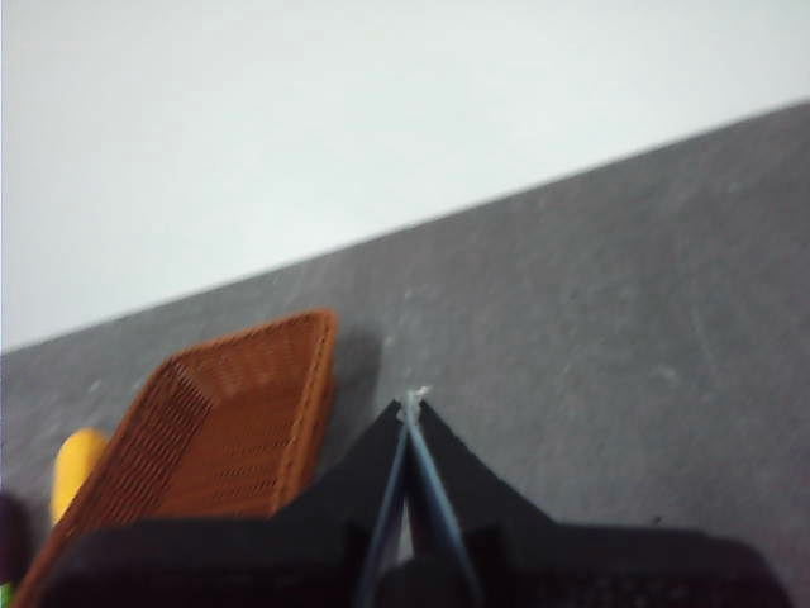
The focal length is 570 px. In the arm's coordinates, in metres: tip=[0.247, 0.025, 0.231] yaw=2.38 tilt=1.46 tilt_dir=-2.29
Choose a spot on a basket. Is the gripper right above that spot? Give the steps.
Basket: pixel (217, 437)
Where the gripper would land: below the picture
Offset right in the picture ≈ -0.259 m
Offset up in the picture ≈ 0.301 m
Picture right, in the arm's axes = (cos(yaw), sin(yaw)) = (cos(2.38), sin(2.38)) = (-0.724, 0.690)
Picture up, in the arm's axes = (-sin(yaw), cos(yaw)) = (-0.690, -0.724)
Move = offset right × picture right + offset up × picture up = -0.259 × (-0.724, 0.690) + 0.301 × (-0.690, -0.724) = (-0.020, -0.397) m
New position = tip + move = (0.247, 0.025) + (-0.020, -0.397) = (0.227, -0.372) m
Distance to move = √((-0.020)² + (-0.397)²) = 0.398 m
Lined up (within 0.02 m)? 0.398 ≥ 0.02, so no
